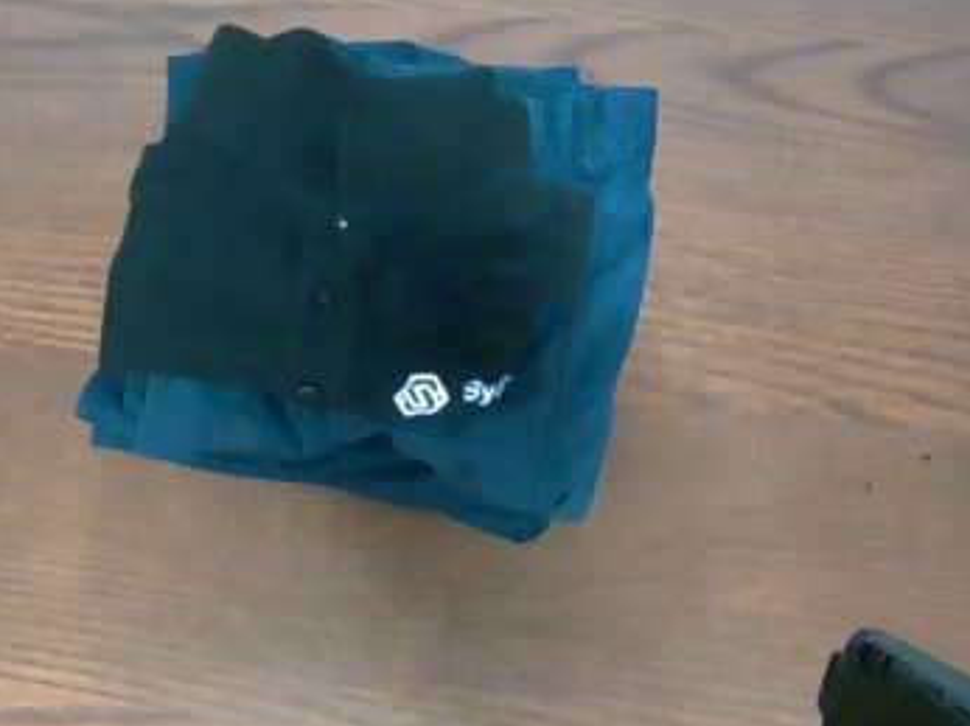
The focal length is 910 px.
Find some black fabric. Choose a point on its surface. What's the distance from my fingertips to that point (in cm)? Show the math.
Where the fingertips would meet: at (390, 682), depth ≈ 9.5 cm
Black fabric: at (351, 245), depth ≈ 41.9 cm
Forward = object depth - fingertip depth = 41.9 - 9.5 = 32.4 cm
Right of the fingertips ≈ -2.1 cm
Down from the fingertips ≈ -8.6 cm
Distance = √(forward² + right² + down²) = √(32.4² + (-2.1)² + (-8.6)²) = 33.6 cm
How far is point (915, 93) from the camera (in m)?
0.597
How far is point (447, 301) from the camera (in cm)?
42.1
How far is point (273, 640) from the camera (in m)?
0.445
